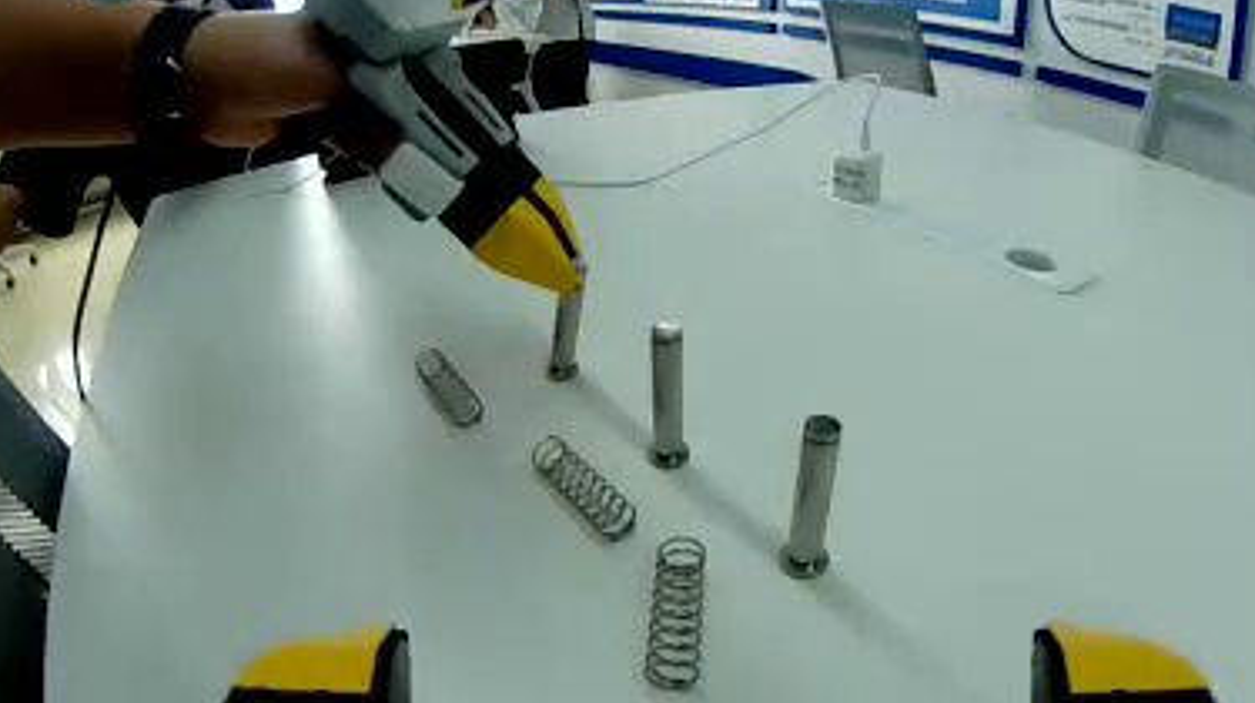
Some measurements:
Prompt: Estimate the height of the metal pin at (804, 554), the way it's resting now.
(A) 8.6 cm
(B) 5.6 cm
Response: (B)

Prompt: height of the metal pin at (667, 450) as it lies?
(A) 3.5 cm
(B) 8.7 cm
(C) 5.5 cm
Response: (C)

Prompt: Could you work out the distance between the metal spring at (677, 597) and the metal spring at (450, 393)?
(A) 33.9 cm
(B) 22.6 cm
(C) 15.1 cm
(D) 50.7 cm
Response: (C)

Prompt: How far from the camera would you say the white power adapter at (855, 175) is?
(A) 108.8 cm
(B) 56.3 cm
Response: (B)

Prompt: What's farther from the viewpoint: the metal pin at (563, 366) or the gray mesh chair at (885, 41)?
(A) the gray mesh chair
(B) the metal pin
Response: (A)

